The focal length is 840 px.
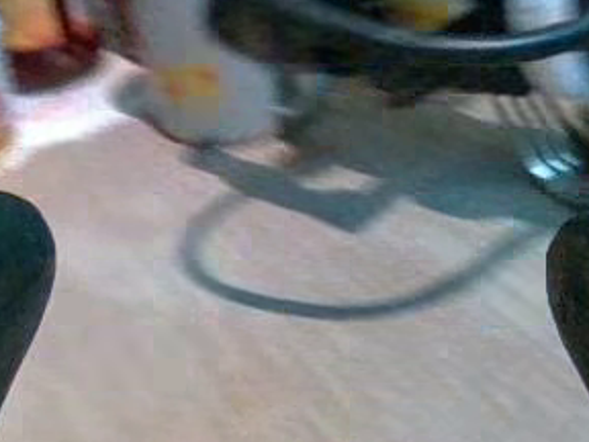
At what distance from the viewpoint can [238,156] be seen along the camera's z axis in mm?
320

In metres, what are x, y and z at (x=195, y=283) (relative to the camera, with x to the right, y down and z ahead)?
(-0.030, 0.019, 0.250)

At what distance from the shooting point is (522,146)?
0.948ft

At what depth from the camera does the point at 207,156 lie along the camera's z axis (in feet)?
1.065

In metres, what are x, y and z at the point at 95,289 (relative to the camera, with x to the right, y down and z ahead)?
(-0.061, 0.021, 0.254)

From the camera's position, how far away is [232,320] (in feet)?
0.763

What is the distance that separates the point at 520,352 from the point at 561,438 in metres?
0.028

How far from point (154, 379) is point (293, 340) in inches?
1.47

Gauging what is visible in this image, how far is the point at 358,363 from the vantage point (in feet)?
0.695

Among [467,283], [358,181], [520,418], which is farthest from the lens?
[358,181]

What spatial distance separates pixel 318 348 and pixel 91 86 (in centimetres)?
24.7

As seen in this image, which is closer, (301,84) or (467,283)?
(467,283)

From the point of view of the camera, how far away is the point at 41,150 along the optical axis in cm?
35.3

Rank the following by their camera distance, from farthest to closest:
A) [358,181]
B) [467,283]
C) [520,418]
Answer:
[358,181] → [467,283] → [520,418]

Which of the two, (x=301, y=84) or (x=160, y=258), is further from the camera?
(x=301, y=84)

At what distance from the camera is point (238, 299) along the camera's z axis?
0.241 m

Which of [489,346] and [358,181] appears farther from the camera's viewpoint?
[358,181]

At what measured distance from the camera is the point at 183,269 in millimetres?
257

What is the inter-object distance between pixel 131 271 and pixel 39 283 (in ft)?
0.537

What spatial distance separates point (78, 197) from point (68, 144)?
0.054 metres

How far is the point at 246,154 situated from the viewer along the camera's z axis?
32.1 cm

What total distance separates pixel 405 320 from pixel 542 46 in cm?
8.9

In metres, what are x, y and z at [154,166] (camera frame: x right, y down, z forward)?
(-0.055, -0.021, 0.322)
